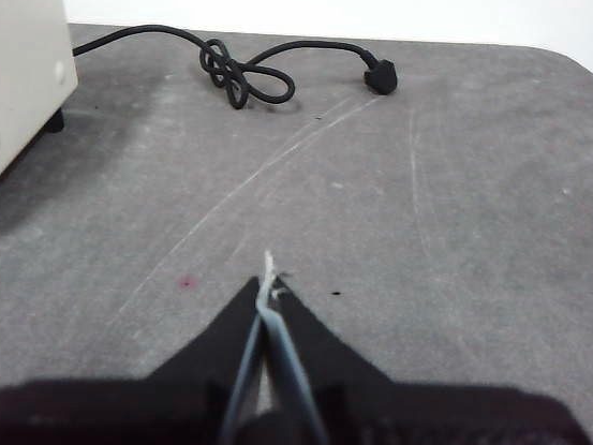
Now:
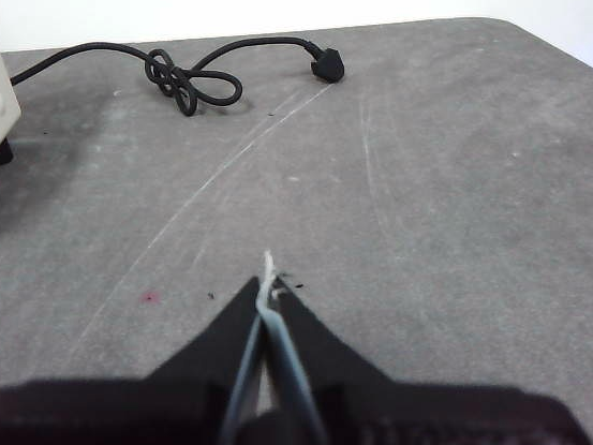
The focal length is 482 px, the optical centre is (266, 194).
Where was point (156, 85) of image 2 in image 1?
[207, 74]
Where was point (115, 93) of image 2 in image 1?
[167, 77]
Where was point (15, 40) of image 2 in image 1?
[74, 13]
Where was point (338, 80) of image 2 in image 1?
[389, 93]
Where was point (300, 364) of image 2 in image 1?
on the gripper
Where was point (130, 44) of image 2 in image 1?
[188, 30]
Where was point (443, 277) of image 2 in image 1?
[483, 305]
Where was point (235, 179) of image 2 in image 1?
[279, 178]
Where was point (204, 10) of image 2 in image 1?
[261, 6]
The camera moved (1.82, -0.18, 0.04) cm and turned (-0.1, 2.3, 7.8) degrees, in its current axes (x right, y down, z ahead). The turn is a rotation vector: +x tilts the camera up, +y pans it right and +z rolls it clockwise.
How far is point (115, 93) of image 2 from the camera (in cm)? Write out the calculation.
In image 1: (167, 77)
Lens distortion: small
Without the rotation = (167, 77) rotated by (0.1, -2.3, -7.8) degrees = (131, 91)
Parallax in x = 131 - 115 = 16 px
Pixels from centre = 131 - 266 = -135 px
Depth = (focal length * move right - pixels from centre * move ahead) / parallax = (482 * 1.82 - (-135) * 0.04) / 16 = (877.24 - (-5.4)) / 16 = 882.64 / 16 = 55.2 cm
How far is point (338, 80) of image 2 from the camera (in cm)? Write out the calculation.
In image 1: (389, 93)
Lens distortion: small
Without the rotation = (389, 93) rotated by (0.1, -2.3, -7.8) degrees = (354, 79)
Parallax in x = 354 - 338 = 16 px
Pixels from centre = 354 - 266 = 88 px
Depth = (focal length * move right - pixels from centre * move ahead) / parallax = (482 * 1.82 - 88 * 0.04) / 16 = (877.24 - 3.52) / 16 = 873.72 / 16 = 54.6 cm
